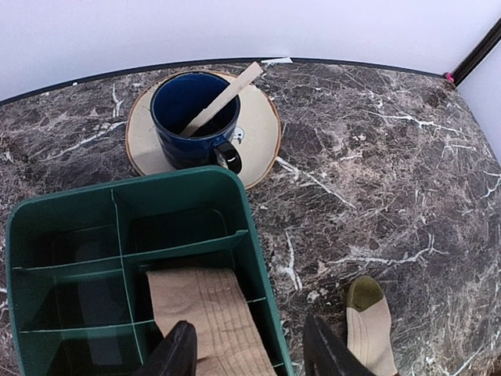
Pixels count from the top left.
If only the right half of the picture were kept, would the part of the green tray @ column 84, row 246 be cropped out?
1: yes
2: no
1
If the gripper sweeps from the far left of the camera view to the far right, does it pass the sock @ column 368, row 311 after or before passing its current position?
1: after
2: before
1
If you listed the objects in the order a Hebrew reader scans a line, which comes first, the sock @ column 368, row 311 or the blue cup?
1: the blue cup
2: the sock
2
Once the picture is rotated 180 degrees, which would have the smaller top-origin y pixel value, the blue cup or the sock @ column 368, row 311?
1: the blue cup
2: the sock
2
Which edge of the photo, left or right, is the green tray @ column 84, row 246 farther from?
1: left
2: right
2
